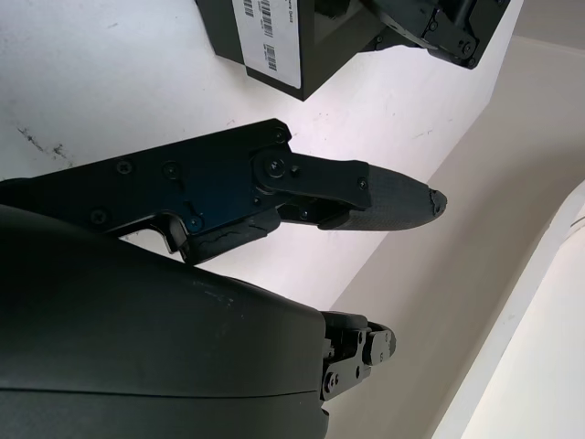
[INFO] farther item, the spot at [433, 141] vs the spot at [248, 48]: the spot at [433, 141]
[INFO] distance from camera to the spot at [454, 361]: 68 centimeters
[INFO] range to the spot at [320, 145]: 36 centimeters
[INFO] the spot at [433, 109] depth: 58 centimeters
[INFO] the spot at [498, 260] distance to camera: 77 centimeters
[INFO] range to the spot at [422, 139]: 61 centimeters
